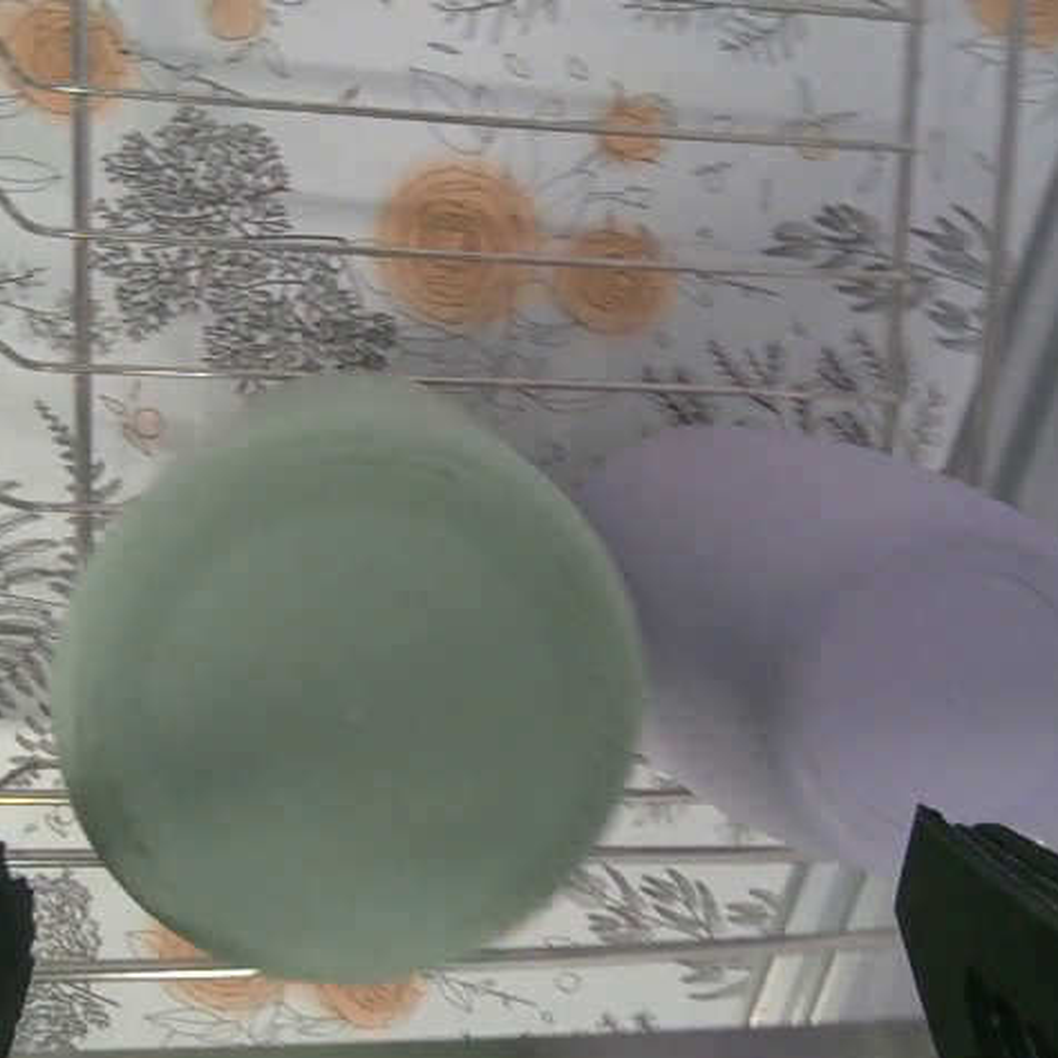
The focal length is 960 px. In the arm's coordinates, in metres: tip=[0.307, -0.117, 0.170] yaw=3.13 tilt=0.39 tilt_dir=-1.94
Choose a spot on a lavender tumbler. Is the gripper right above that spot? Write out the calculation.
Lavender tumbler: pixel (880, 627)
Where the gripper would land: (481, 869)
Error right in the image ≈ 0.056 m
Error up in the image ≈ 0.021 m
Image right, in the arm's axes = (cos(yaw), sin(yaw)) = (cos(3.13), sin(3.13)) = (-1.000, 0.012)
Image up, in the arm's axes = (-sin(yaw), cos(yaw)) = (-0.012, -1.000)
Move = error right × image right + error up × image up = 0.056 × (-1.000, 0.012) + 0.021 × (-0.012, -1.000) = (-0.056, -0.020) m
Target = tip + move = (0.307, -0.117) + (-0.056, -0.020) = (0.251, -0.137) m
Length of the move = √((-0.056)² + (-0.020)²) = 0.059 m
Lined up (within 0.02 m)? 0.059 ≥ 0.02, so no
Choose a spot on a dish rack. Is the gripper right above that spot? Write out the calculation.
Dish rack: pixel (1052, 269)
Where the gripper would land: (481, 869)
Error right in the image ≈ 0.179 m
Error up in the image ≈ 0.094 m
Image right, in the arm's axes = (cos(yaw), sin(yaw)) = (cos(3.13), sin(3.13)) = (-1.000, 0.012)
Image up, in the arm's axes = (-sin(yaw), cos(yaw)) = (-0.012, -1.000)
Move = error right × image right + error up × image up = 0.179 × (-1.000, 0.012) + 0.094 × (-0.012, -1.000) = (-0.180, -0.092) m
Target = tip + move = (0.307, -0.117) + (-0.180, -0.092) = (0.127, -0.209) m
Length of the move = √((-0.180)² + (-0.092)²) = 0.202 m
Lined up (within 0.02 m)? 0.202 ≥ 0.02, so no
